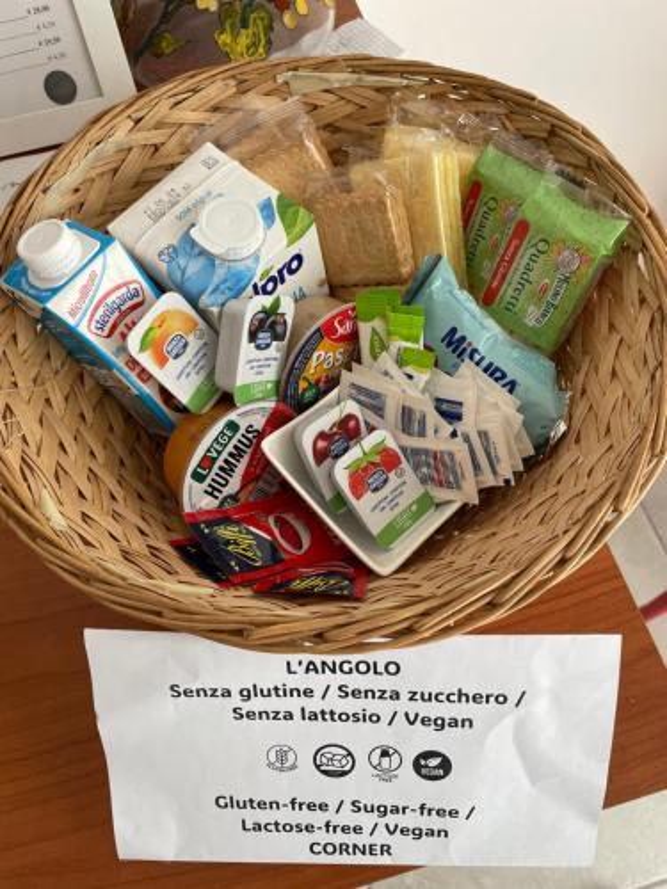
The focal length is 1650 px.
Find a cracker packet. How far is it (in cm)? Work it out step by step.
Pixel: (429, 192)
Opposite edges: (409, 127), (463, 285)
Apparent span = √((463 - 409)² + (285 - 127)²) = 167 px
Actual span ≈ 10.2 cm
Distance from the camera = focal length · actual span / apparent span = 1650 · 10.2 / 167 = 100.8 cm
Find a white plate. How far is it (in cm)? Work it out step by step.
Pixel: (345, 520)
Opposite edges: (269, 436), (409, 555)
Apparent span = √((409 - 269)² + (555 - 436)²) = 184 px
Actual span ≈ 10.7 cm
Distance from the camera = focal length · actual span / apparent span = 1650 · 10.7 / 184 = 96.0 cm
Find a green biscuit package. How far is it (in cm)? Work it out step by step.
Pixel: (552, 262)
Opposite edges: (516, 335), (586, 192)
Apparent span = √((586 - 516)² + (335 - 192)²) = 159 px
Actual span ≈ 9.5 cm
Distance from the camera = focal length · actual span / apparent span = 1650 · 9.5 / 159 = 98.6 cm
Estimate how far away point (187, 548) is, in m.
0.940
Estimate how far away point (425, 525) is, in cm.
96.2
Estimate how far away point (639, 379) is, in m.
0.919
